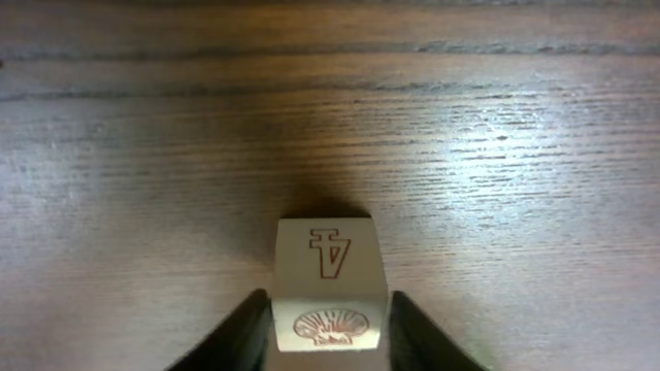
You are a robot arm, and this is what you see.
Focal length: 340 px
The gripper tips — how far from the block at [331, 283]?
0.012 m
